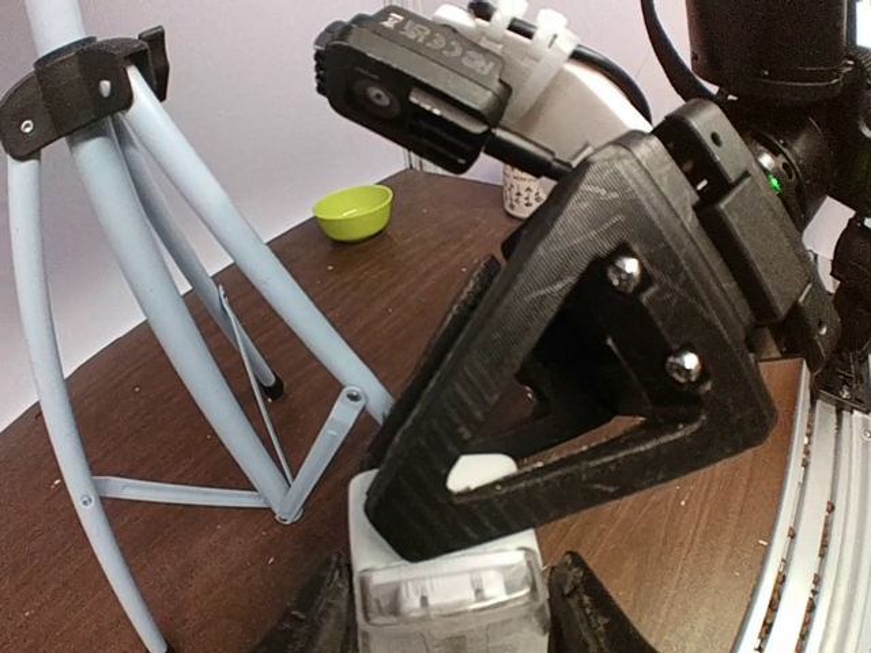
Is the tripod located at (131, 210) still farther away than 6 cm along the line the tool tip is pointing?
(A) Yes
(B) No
(A)
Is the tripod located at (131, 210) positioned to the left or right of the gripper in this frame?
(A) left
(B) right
(A)
